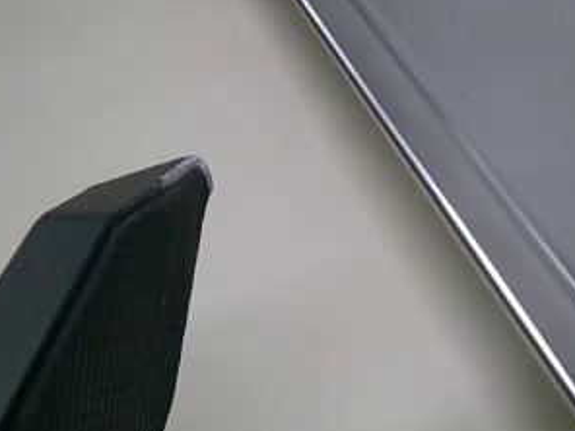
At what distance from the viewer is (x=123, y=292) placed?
77 millimetres

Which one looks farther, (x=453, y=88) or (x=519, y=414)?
(x=453, y=88)

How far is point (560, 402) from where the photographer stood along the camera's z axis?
0.446ft

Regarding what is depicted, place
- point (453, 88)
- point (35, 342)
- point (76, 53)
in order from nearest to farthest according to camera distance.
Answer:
point (35, 342)
point (453, 88)
point (76, 53)

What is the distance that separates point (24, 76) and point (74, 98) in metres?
0.018

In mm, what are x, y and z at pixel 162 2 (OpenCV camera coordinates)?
(-36, -63, 227)

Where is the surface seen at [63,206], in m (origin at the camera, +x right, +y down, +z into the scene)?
(-0.022, -0.001, 0.082)

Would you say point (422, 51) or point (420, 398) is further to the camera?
point (422, 51)

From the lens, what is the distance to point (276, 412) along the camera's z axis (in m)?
0.142

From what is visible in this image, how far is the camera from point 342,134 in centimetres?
18.5

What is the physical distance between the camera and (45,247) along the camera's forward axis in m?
0.075

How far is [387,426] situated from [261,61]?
10.7 cm

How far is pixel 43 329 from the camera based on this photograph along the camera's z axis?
0.066 m

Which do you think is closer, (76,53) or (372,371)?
(372,371)

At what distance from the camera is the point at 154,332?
85mm

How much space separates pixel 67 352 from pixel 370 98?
104mm

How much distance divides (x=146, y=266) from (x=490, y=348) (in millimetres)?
84

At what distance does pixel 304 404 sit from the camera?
0.142 metres

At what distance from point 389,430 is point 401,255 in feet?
0.124

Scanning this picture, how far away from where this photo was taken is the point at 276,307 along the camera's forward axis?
156mm

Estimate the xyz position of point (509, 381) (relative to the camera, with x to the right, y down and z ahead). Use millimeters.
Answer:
(41, 31, 140)

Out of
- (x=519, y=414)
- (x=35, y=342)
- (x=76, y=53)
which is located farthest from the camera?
(x=76, y=53)

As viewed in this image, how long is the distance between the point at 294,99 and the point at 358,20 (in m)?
0.029
